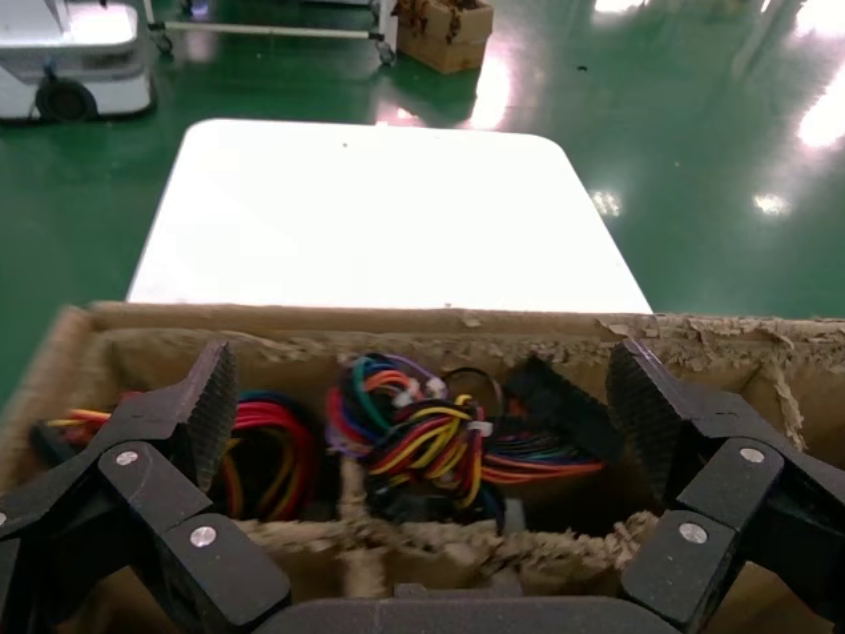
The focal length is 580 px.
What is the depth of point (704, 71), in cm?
295.6
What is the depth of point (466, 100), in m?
2.60
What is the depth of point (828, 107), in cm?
274.2
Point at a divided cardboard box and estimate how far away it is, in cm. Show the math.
Location: (442, 29)
Opposite edges: (398, 36), (489, 36)
Size in pixels = 489 - 398 = 91 px
True size ≈ 45.9 cm
Distance from the camera = focal length · true size / size in pixels = 580 · 45.9 / 91 = 292.5 cm
